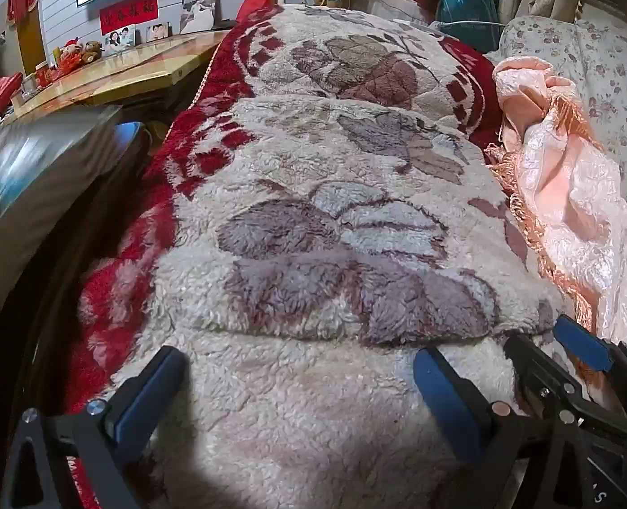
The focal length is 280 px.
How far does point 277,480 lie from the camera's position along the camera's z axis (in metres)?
0.072

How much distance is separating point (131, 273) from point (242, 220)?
6.5 centimetres

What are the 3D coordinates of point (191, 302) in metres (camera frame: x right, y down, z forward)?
(-0.049, 0.019, 0.102)

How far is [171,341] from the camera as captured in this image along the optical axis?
0.101 m

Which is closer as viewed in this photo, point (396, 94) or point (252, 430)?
point (252, 430)

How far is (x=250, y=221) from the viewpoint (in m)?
0.146

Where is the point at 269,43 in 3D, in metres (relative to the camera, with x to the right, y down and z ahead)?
(-0.057, -0.299, 0.302)

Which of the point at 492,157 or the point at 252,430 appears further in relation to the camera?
the point at 492,157

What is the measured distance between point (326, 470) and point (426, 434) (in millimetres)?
42

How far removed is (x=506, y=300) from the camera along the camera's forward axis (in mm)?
114

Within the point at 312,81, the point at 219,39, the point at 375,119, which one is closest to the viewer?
the point at 375,119

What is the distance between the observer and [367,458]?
79 mm

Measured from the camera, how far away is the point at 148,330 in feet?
0.336

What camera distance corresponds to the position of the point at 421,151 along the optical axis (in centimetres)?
23.6

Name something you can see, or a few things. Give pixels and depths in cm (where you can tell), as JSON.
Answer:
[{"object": "dark glass-topped table", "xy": [23, 176]}, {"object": "flowered sofa cover", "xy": [607, 95]}, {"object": "wooden counter", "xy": [131, 72], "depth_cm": 35.9}]

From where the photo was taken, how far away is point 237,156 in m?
0.187

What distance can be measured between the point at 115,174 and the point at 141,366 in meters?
0.150

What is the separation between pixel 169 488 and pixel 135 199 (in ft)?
0.605
